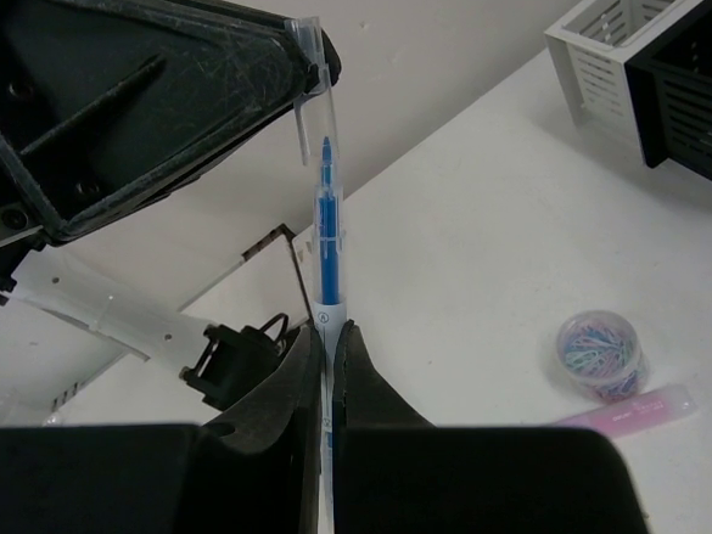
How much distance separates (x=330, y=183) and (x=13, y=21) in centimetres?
9.0

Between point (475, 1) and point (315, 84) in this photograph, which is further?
point (475, 1)

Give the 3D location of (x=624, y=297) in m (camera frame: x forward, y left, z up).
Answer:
(0.419, -0.235, -0.027)

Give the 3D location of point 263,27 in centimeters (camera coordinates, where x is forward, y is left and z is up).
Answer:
(10.7, 2.1, 5.3)

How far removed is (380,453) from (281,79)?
0.306 ft

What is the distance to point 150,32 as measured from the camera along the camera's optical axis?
0.365 feet

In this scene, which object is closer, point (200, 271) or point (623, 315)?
point (623, 315)

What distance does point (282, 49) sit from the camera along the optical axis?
103 mm

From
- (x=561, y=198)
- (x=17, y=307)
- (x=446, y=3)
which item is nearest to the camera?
(x=561, y=198)

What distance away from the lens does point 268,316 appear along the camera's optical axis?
0.68 metres

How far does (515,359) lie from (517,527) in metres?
0.44

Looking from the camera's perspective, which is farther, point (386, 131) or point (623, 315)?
point (386, 131)

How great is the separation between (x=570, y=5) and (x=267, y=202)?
519 mm

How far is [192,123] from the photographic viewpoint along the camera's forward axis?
0.12 m

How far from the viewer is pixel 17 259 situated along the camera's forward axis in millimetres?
444

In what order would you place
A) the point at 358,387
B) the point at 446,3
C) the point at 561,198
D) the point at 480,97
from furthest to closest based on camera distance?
the point at 480,97, the point at 446,3, the point at 561,198, the point at 358,387

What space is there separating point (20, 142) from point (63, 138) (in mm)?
11

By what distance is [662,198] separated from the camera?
1.474 feet

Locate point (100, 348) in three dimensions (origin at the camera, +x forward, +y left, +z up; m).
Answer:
(0.873, 0.471, -0.150)

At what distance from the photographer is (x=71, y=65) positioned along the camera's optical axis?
0.398 ft

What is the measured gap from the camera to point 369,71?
0.67 m

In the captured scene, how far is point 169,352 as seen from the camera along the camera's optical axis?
45.8 centimetres

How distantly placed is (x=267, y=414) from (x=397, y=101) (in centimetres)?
68.1
